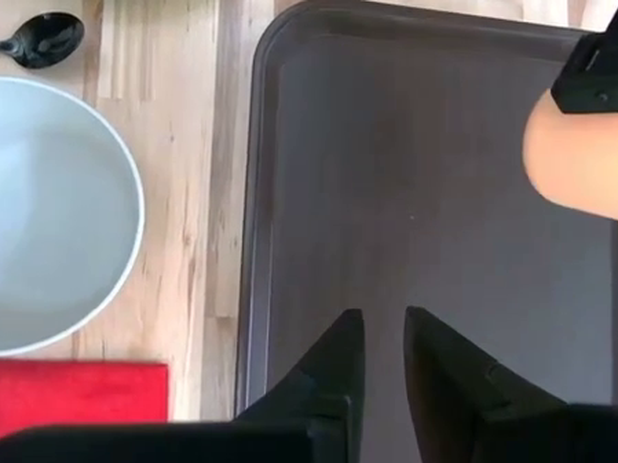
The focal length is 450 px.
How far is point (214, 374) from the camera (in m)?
0.343
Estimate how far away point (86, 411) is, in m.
0.317
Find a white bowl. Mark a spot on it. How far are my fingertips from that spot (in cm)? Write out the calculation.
Where the fingertips would meet: pixel (382, 326), depth: about 10.9 cm
White bowl: pixel (17, 190), depth: about 32.5 cm
Forward = object depth - fingertip depth = 32.5 - 10.9 = 21.6 cm
Right of the fingertips: about -24.7 cm
Down from the fingertips: about -6.2 cm
Straight-line distance = sqrt(forward^2 + right^2 + down^2) = sqrt(21.6^2 + (-24.7)^2 + (-6.2)^2) = 33.4 cm
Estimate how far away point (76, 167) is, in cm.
32.9
